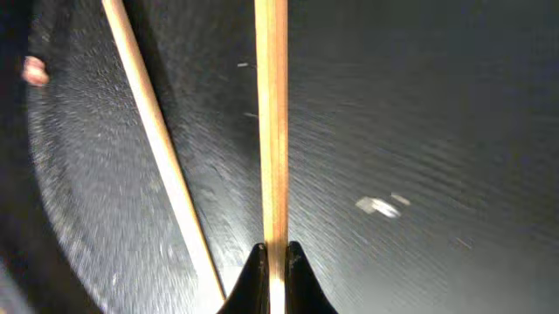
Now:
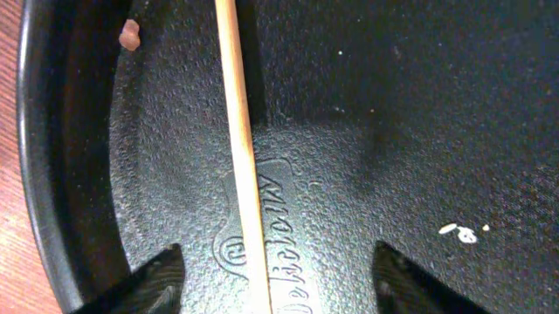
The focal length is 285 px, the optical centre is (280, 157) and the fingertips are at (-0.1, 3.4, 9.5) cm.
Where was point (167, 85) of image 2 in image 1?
[84, 114]
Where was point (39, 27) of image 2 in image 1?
out of view
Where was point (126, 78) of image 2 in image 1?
[41, 111]
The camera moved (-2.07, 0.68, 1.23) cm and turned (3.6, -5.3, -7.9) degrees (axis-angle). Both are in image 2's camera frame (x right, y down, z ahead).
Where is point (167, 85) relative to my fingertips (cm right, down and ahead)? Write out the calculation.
Match in image 1: (84, 114)
Lens distortion: small
With the camera's turn undone = (84, 114) rotated by (-3.6, 5.3, 7.9) degrees = (128, 111)
Shift in x = 128 − 167 = -39 px
Pixels from centre = 128 − 280 = -152 px
Depth = (focal length × move right − pixels from centre × move ahead) ÷ shift = (285 × (-2.07) − (-152) × 1.23) ÷ (-39) = (-589.95 − (-186.96)) ÷ (-39) = -402.99 ÷ (-39) = 10.3 cm
Right of the camera = (x − centre x) × depth ÷ focal length = (167 − 280) × 10.3 ÷ 285 = -4.1 cm
Down from the camera = (y − centre y) × depth ÷ focal length = (85 − 157) × 10.3 ÷ 285 = -2.6 cm
From the fingertips = (right, down, depth) − fingertips = (-4.1, -2.6, 10.3) − (-0.1, 3.4, 9.5) = (-4.0, -6.0, 0.8) cm
Would closing now pinch that exact spot? no
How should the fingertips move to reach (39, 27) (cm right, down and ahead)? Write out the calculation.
Match in image 1: out of view, so can't triangulate
Depth ≈ 8.2 cm
Right of the camera = (x − centre x) × depth ÷ focal length = (39 − 280) × 8.2 ÷ 285 = -6.9 cm
Down from the camera = (y − centre y) × depth ÷ focal length = (27 − 157) × 8.2 ÷ 285 = -3.7 cm
From the fingertips = (right, down, depth) − fingertips = (-6.9, -3.7, 8.2) − (-0.1, 3.4, 9.5) = (-6.8, -7.1, -1.3) cm
Would closing now pinch that exact spot? no
